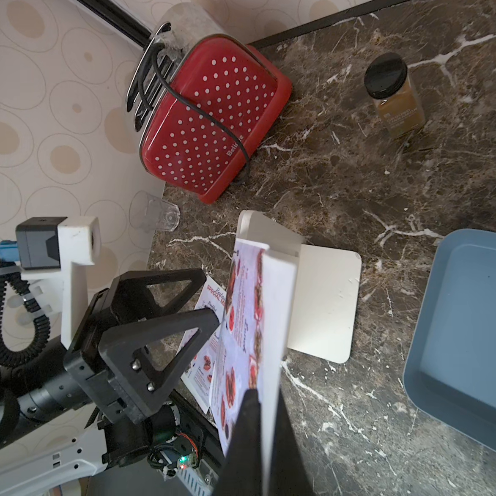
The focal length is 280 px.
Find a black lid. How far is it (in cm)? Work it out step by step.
Location: (386, 74)
Edge pixels: (373, 61), (397, 90)
Span in pixels = sqrt((397 - 373)^2 + (90 - 61)^2) = 38 px
Real span ≈ 4.3 cm
Distance from the camera = focal length * real span / span in pixels = 280 * 4.3 / 38 = 31.7 cm
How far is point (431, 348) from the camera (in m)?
0.332
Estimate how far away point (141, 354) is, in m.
0.207
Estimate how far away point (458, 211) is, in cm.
33.8
